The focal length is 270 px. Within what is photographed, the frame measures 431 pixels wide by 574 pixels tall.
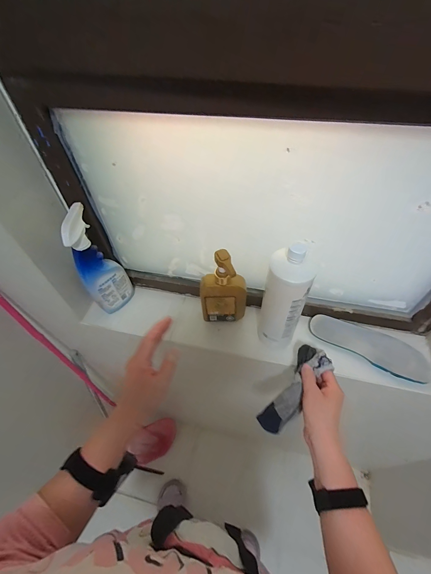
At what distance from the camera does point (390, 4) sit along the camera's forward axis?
337 mm

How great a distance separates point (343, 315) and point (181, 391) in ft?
3.225

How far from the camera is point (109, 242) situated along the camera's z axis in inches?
23.64

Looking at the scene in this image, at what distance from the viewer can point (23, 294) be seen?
2.217 feet

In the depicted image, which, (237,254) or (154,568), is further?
(237,254)

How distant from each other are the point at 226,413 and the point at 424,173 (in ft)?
4.107

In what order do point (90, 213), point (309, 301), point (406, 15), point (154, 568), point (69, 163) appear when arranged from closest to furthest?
point (154, 568), point (406, 15), point (69, 163), point (90, 213), point (309, 301)

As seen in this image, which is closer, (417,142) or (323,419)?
(417,142)

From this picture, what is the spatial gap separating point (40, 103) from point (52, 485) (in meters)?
0.522

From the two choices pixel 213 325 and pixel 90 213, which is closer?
pixel 90 213

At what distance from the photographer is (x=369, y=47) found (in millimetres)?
370

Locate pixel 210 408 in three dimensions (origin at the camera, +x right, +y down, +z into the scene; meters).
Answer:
(-0.024, 0.603, 1.336)

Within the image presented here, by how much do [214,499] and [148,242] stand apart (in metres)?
1.222

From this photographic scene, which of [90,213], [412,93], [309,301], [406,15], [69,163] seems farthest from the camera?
[309,301]

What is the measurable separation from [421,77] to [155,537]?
0.740 meters

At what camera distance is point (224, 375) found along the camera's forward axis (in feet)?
4.450

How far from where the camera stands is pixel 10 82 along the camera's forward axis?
376 millimetres

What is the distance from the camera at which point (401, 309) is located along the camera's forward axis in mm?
563

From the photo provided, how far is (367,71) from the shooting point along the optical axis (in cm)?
38.9

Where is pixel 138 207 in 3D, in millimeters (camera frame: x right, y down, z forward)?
(-149, -154, 519)

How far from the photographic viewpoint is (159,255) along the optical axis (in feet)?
2.005

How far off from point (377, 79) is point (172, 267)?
0.485m

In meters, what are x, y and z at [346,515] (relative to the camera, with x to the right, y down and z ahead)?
(0.174, 0.305, 0.358)
